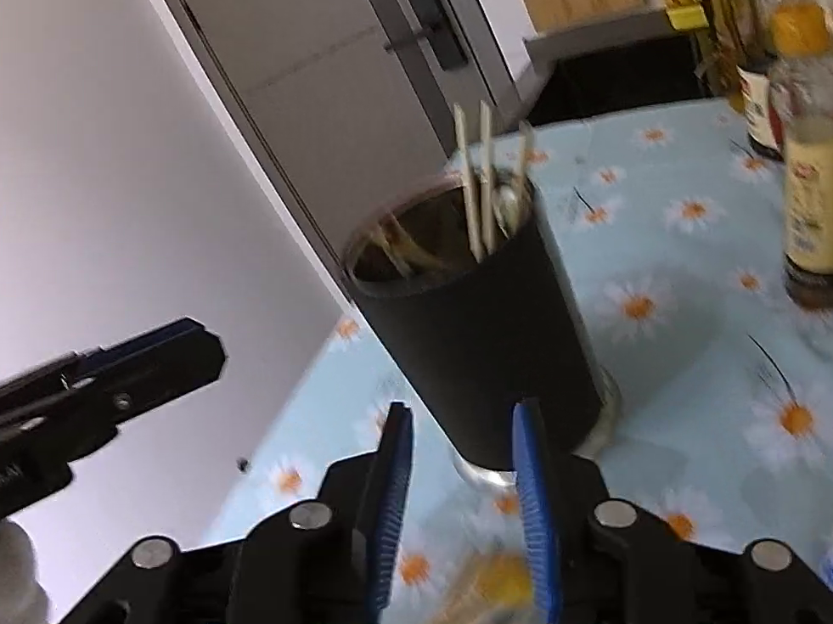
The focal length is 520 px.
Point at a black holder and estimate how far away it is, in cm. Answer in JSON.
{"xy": [481, 337], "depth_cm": 23.5}
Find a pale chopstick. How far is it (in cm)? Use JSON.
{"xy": [471, 207], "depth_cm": 28.1}
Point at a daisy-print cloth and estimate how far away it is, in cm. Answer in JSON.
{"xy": [740, 433], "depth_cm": 26.7}
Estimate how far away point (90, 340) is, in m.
1.173
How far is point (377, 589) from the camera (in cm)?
7.4
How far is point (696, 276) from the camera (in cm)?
38.3
